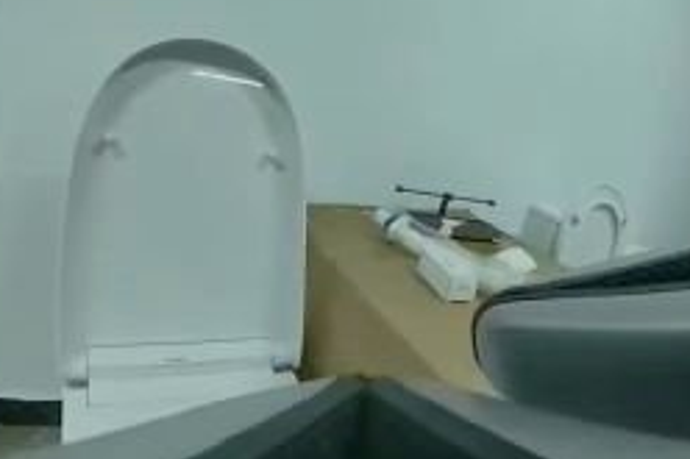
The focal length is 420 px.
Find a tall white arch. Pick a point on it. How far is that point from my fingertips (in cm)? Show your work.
Where the fingertips would meet: pixel (387, 365), depth ~ 11.0 cm
Tall white arch: pixel (185, 201), depth ~ 63.4 cm
Ahead = object depth - fingertip depth = 63.4 - 11.0 = 52.4 cm
Right of the fingertips ~ -28.1 cm
Down from the fingertips ~ -0.6 cm
Distance = sqrt(ahead**2 + right**2 + down**2) = sqrt(52.4**2 + (-28.1)**2 + (-0.6)**2) = 59.5 cm
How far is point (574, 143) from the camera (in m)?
1.360
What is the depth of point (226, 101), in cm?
65.6
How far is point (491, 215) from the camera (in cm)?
125.6
